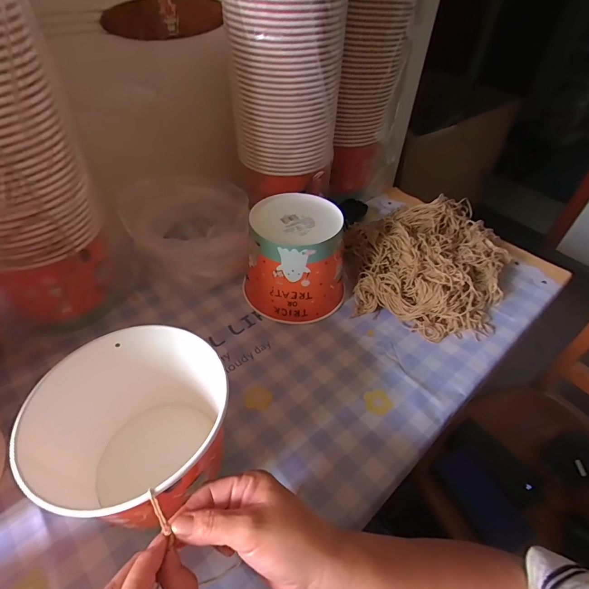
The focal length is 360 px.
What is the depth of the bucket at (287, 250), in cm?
53.3
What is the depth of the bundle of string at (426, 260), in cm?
60.5
